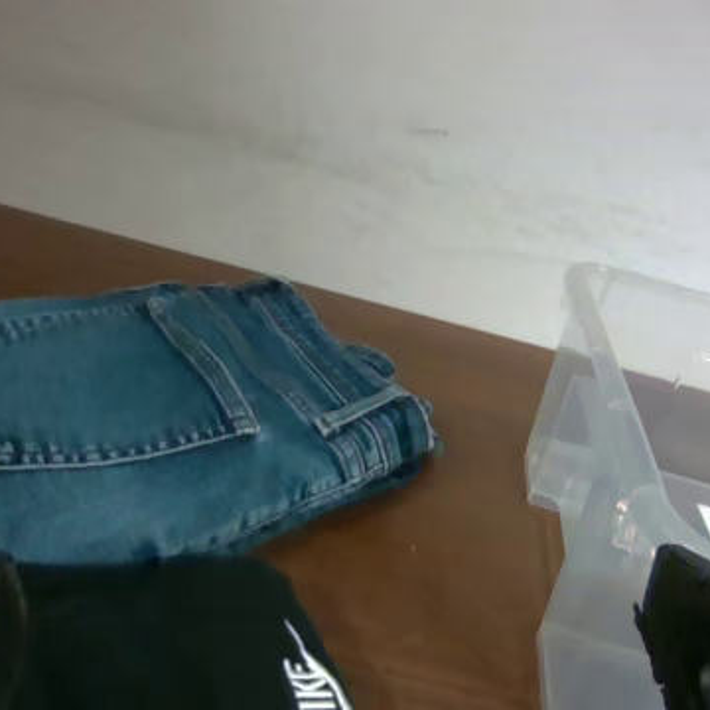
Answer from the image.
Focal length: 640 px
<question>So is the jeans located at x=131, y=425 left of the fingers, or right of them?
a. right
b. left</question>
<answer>b</answer>
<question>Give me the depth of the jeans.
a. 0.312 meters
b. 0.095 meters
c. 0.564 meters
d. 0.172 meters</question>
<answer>a</answer>
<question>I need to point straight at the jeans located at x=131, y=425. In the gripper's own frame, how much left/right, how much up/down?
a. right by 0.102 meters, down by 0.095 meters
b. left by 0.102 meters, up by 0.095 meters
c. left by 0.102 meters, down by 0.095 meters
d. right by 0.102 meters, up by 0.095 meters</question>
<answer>c</answer>
